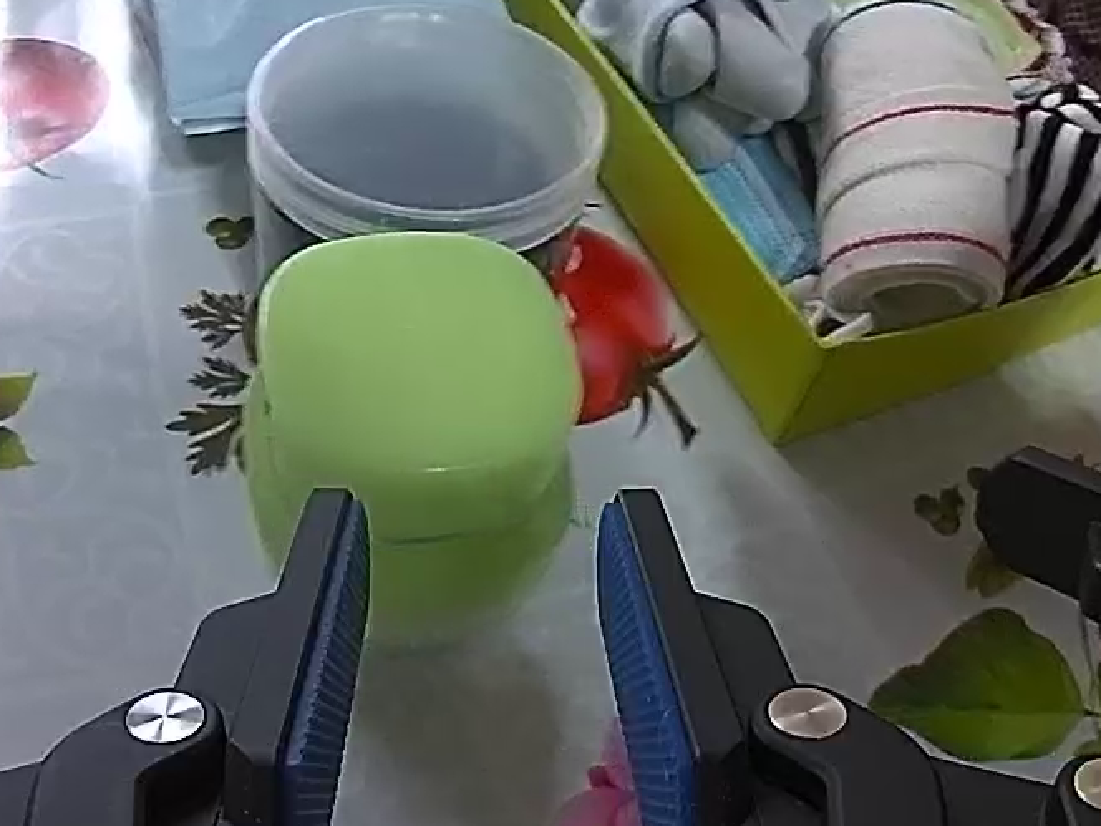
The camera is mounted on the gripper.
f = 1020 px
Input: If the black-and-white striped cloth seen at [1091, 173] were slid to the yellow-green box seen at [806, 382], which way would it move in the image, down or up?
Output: down
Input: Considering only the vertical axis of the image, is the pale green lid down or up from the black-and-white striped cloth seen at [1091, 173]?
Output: down
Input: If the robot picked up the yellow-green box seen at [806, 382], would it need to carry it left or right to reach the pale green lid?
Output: left
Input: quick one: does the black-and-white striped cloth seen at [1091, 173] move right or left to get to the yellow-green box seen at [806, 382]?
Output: left
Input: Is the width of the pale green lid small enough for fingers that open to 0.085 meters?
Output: yes
